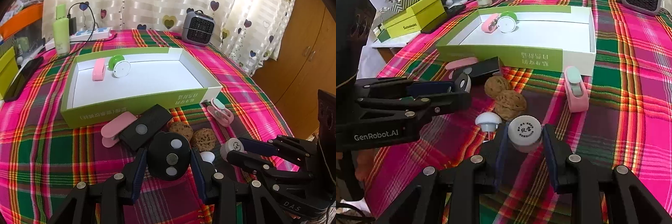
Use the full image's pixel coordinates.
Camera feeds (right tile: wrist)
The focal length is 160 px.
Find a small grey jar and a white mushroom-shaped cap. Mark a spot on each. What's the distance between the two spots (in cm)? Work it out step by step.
Small grey jar: pixel (524, 131), depth ≈ 11.9 cm
White mushroom-shaped cap: pixel (488, 120), depth ≈ 13.8 cm
Difference across the image ≈ 3.2 cm
Depth difference = 13.8 − 11.9 = 1.9 cm
Distance = √(difference across the image² + depth difference²) = √(3.2² + 1.9²) = 3.7 cm
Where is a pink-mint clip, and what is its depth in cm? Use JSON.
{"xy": [575, 91], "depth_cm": 15.0}
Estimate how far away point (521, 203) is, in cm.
10.4
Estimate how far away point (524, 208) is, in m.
0.101
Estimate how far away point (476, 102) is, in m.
0.184
